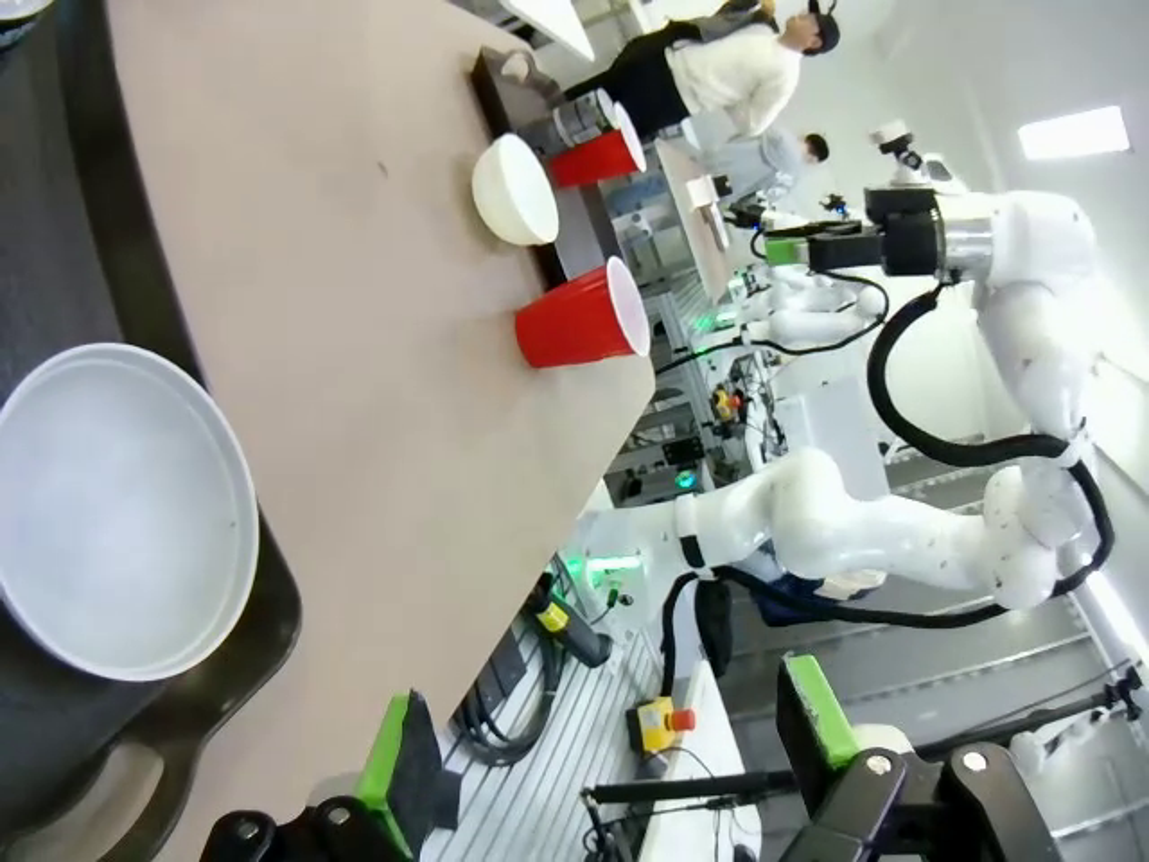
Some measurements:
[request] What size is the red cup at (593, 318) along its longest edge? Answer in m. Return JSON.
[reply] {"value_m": 0.130}
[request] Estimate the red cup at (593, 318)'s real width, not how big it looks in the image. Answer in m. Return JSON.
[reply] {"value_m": 0.077}
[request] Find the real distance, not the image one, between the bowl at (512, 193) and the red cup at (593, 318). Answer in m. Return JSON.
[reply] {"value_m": 0.136}
